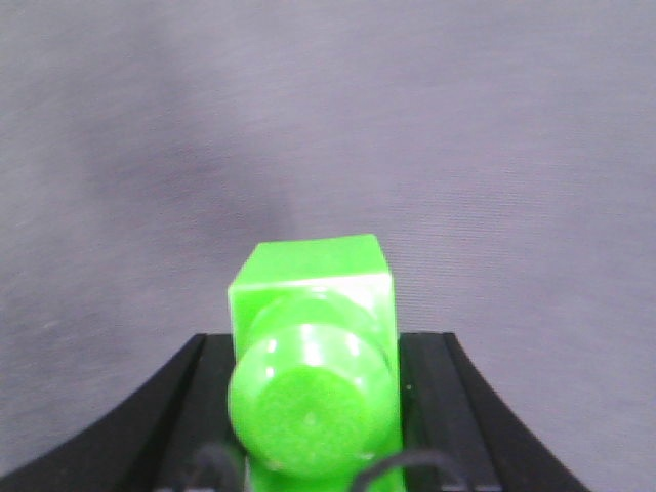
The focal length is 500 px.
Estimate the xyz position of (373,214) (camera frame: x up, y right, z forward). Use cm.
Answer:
(0.4, 2.6, 23.4)

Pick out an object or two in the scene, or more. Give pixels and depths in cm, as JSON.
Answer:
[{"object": "green block", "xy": [313, 286], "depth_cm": 9.7}]

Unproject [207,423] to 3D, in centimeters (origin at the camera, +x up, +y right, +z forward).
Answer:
(-3.3, -1.8, 8.5)

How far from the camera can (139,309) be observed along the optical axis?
0.233 meters

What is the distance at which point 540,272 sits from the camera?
0.233m

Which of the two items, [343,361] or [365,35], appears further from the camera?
[365,35]

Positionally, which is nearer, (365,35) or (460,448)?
(460,448)

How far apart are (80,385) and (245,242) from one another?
0.100 m

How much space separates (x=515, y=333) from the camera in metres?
0.233

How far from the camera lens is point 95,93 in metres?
0.234

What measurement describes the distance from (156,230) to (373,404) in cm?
17.0

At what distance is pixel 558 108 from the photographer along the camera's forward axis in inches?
9.23

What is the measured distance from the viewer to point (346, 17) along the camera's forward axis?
235mm

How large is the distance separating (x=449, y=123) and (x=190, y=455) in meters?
0.194

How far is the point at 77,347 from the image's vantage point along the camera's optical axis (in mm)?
233

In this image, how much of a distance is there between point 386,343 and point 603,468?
200mm

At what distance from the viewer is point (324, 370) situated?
8.5 cm
